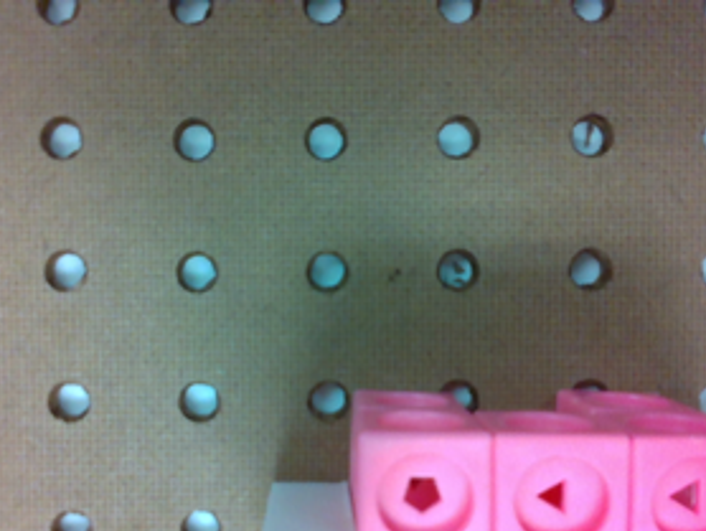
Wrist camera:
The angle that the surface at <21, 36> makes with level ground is 0 degrees.
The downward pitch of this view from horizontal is 89 degrees.
